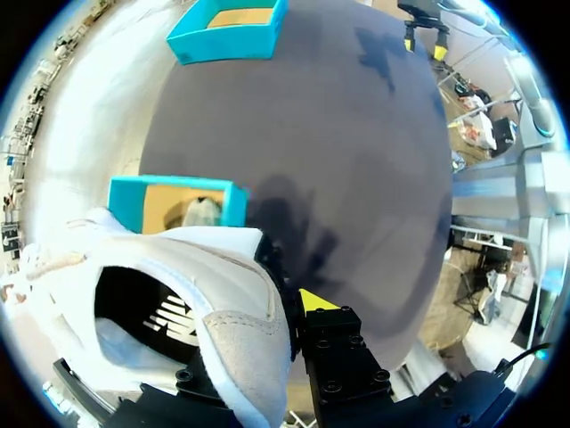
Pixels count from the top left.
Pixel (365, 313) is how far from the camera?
About 45.0 centimetres from the camera.
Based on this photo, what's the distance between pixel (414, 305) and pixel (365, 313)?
Approximately 19.4 centimetres.
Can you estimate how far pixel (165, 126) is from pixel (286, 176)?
Approximately 37.5 centimetres.
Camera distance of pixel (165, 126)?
About 40.5 centimetres.
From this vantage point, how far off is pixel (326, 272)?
I'd say 43.9 centimetres.
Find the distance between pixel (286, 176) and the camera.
Around 42.4 centimetres.
